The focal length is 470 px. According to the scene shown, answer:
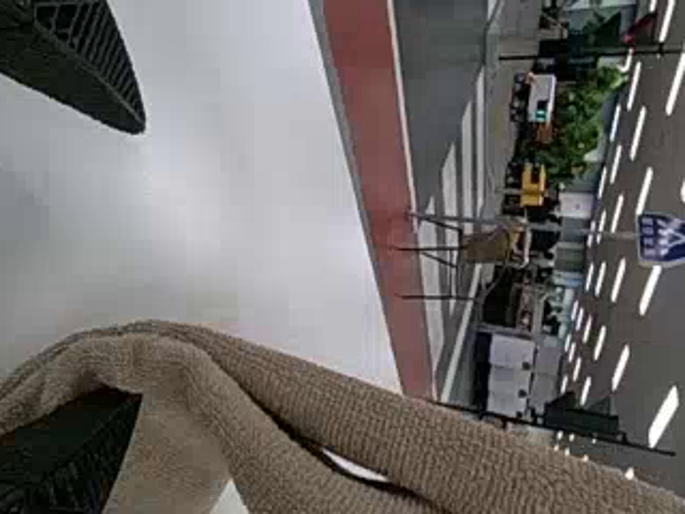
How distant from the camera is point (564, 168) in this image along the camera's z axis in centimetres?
849.2

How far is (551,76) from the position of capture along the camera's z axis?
7.521 m

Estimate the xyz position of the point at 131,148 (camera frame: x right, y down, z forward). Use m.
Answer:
(-0.100, -0.051, 0.216)

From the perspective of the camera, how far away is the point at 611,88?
8267 mm

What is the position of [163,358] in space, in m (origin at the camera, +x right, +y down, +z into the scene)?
(-0.062, 0.035, 0.159)

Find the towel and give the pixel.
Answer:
[328,418]

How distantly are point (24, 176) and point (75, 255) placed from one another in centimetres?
3.9

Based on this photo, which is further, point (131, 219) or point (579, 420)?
point (579, 420)

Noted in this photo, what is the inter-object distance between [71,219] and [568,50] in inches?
303.31

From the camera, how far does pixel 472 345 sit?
703.7 cm

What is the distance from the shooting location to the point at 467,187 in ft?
17.667

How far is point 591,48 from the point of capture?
20.976ft

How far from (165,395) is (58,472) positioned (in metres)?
0.043

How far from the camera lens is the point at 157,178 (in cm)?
23.3

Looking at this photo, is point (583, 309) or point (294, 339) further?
point (583, 309)

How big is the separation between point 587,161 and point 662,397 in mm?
4790

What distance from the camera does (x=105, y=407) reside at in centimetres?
15.6

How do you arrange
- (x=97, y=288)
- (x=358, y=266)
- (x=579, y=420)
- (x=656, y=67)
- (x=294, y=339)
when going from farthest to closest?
1. (x=656, y=67)
2. (x=579, y=420)
3. (x=358, y=266)
4. (x=294, y=339)
5. (x=97, y=288)
